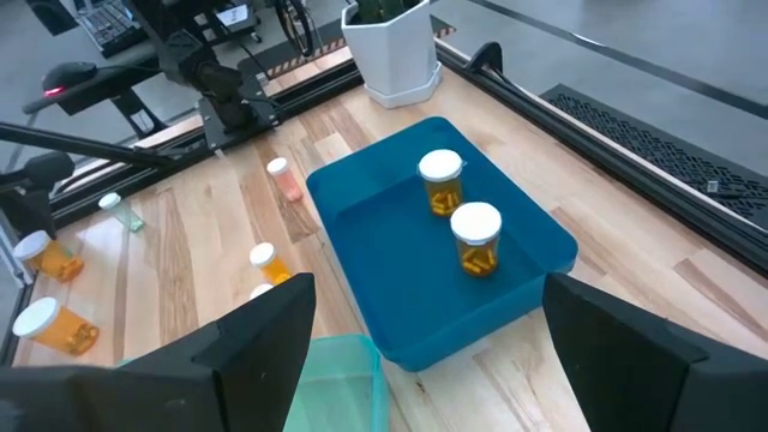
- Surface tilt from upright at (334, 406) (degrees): 88
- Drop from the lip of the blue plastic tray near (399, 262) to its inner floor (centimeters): 7
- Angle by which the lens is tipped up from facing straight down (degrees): 45
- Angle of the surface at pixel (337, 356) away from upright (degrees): 1
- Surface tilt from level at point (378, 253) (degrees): 1
